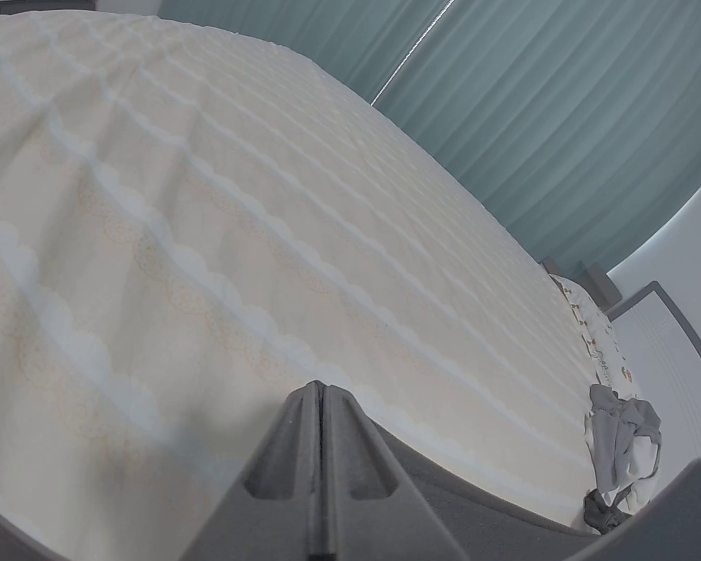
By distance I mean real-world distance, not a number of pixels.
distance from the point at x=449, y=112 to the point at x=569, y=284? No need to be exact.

My estimate is 103 cm.

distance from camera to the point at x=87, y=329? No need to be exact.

I'd say 9 cm.

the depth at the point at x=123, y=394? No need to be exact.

It's about 9 cm away.

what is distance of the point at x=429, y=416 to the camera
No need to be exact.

It's 20 cm away.

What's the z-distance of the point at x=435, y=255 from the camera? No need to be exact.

39 cm.

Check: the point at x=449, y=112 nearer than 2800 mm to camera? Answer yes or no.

Yes.

